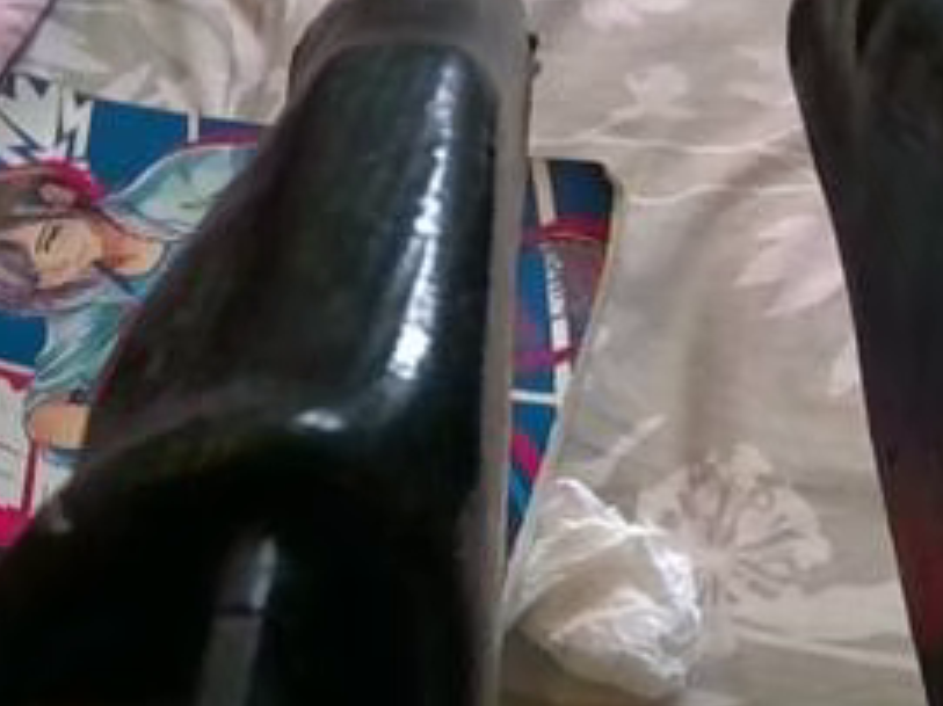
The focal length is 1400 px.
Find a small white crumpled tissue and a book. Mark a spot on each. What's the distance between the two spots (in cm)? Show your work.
Small white crumpled tissue: at (596, 592), depth ~ 36.0 cm
Book: at (26, 321), depth ~ 41.5 cm
Gap across the image ~ 18.3 cm
Depth gap = 41.5 - 36.0 = 5.5 cm
Straight-line distance = sqrt(gap across the image**2 + depth gap**2) = sqrt(18.3**2 + 5.5**2) = 19.1 cm
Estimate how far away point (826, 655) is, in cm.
35.6
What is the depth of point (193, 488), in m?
0.07
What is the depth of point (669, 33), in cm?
48.8
